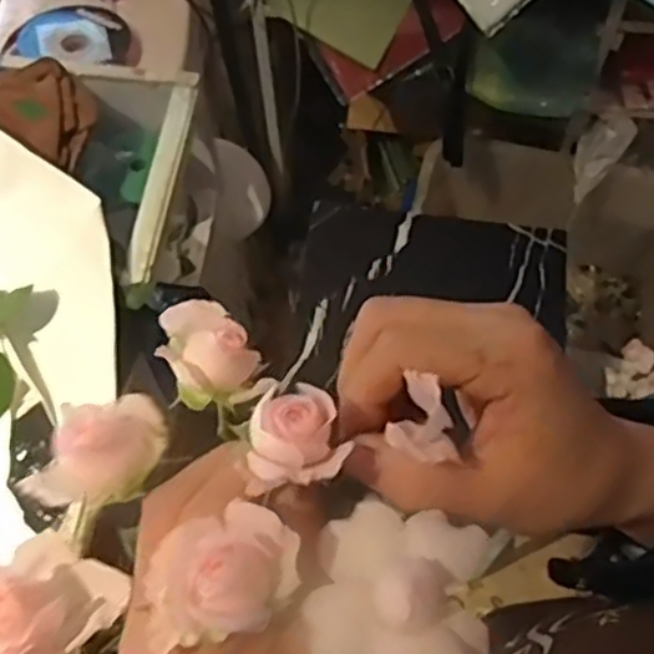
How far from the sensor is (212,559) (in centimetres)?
21.7

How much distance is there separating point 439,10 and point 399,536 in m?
1.080

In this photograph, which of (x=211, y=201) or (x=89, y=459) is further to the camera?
(x=211, y=201)

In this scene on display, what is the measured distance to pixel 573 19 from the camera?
48.07 inches

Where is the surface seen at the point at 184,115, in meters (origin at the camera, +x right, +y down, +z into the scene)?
(-0.140, -0.210, 0.808)

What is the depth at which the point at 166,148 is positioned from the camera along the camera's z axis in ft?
2.590

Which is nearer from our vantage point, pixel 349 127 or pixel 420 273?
pixel 420 273

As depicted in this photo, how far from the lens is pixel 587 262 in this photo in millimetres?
1621

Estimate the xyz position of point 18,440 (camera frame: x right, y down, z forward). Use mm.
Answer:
(-244, 90, 654)

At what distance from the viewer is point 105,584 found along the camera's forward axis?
0.268 m

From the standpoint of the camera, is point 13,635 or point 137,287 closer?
point 13,635

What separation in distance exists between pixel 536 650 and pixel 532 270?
2.184 feet

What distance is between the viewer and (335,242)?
949mm

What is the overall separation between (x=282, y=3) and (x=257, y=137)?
1.346ft

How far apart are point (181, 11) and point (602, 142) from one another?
693 millimetres

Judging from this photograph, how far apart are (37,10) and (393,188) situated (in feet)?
2.596

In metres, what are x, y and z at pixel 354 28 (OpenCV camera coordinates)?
(0.040, -0.437, 1.179)

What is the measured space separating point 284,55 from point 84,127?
60.8 cm

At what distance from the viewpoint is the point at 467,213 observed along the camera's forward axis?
5.189 feet

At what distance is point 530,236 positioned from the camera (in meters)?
0.965

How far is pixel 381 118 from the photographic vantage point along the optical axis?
156.6 cm

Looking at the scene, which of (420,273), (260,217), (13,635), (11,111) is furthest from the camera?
(260,217)

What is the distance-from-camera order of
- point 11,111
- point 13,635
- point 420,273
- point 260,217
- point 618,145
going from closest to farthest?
point 13,635 → point 11,111 → point 420,273 → point 260,217 → point 618,145
